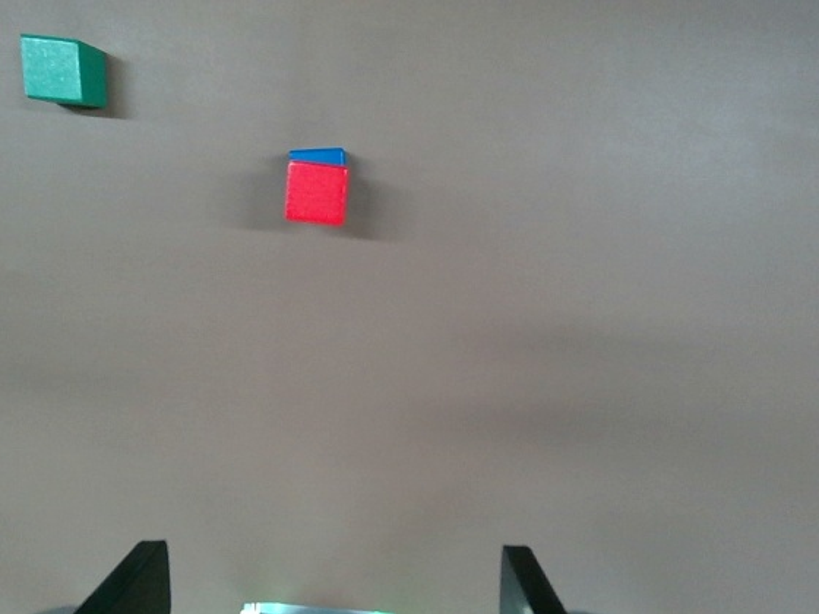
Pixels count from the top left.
wrist camera: gripper needs up or down to point at the blue block at column 334, row 157? Tell me briefly.
Move up in the image.
wrist camera: gripper needs up or down to point at the small red cube at column 318, row 186? Tell me briefly.
Move up in the image.
Need the left-right offset of the small red cube at column 318, row 186 wrt the fingertips. A rough figure will do. Tell me briefly.
About 4 cm left.
If we only count the gripper's forward direction, how far is the blue block at column 334, row 157 from the fingertips? A rough figure will do. Tell me briefly.
Around 37 cm forward.
How far must I push the gripper forward so the fingertips line up with the small red cube at column 318, row 186? A rough figure will do. Tell me briefly.
The small red cube at column 318, row 186 is 34 cm ahead.
